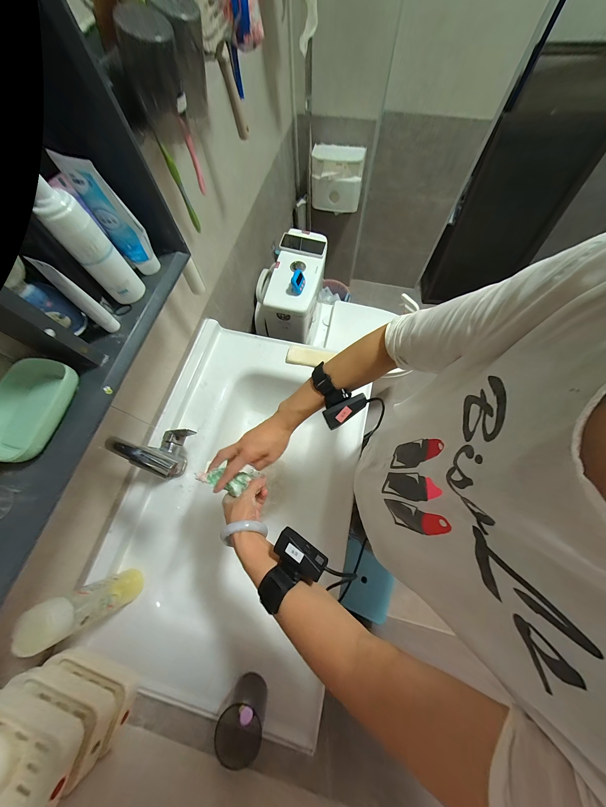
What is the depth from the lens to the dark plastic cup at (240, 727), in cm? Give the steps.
Edge pixels: (247, 672), (234, 770)
True size parallel to the image plane: about 16.4 cm
Apparent size = sqrt((247 - 234)^2 + (770 - 672)^2) = 99 px
Focal length: about 250 px
Depth = focal length * true size / apparent size = 250 * 16.4 / 99 = 41.4 cm
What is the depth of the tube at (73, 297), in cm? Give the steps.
Edge pixels: (24, 256), (117, 331)
True size parallel to the image plane: about 14.8 cm
Apparent size = sqrt((117 - 24)^2 + (331 - 256)^2) = 119 px
Depth = focal length * true size / apparent size = 250 * 14.8 / 119 = 31.1 cm
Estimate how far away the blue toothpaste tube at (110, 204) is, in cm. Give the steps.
Edge pixels: (51, 150), (152, 275)
True size parallel to the image plane: about 21.0 cm
Apparent size = sqrt((152 - 51)^2 + (275 - 150)^2) = 161 px
Depth = focal length * true size / apparent size = 250 * 21.0 / 161 = 32.6 cm
